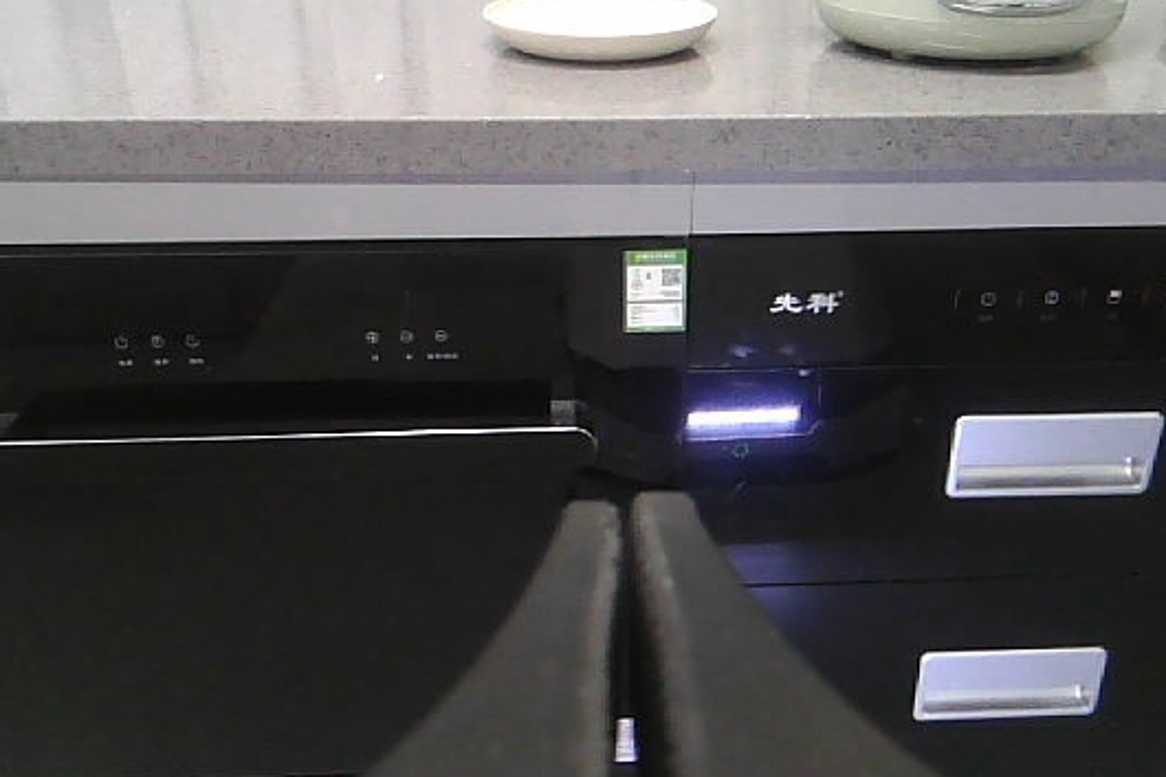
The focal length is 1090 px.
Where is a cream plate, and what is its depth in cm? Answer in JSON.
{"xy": [634, 36], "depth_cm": 82.7}
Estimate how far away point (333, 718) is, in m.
0.927
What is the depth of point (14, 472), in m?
0.802
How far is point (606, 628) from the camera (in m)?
0.089
